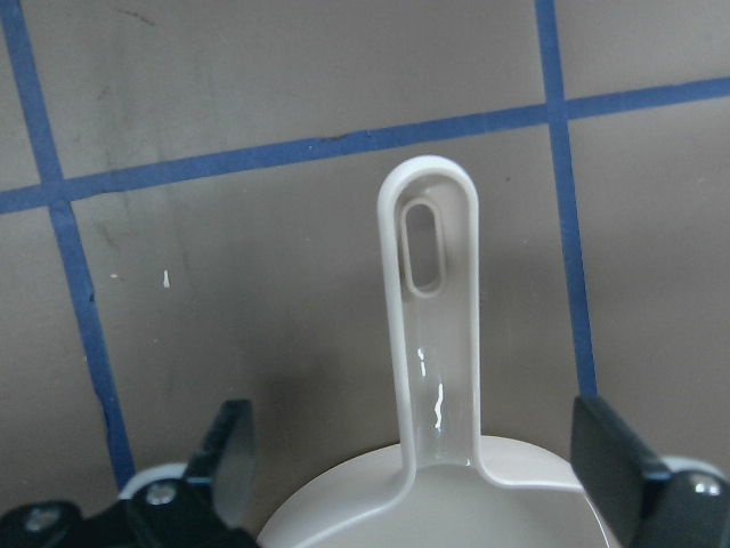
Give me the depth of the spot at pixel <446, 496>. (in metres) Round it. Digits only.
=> 0.28
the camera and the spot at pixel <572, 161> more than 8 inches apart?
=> yes
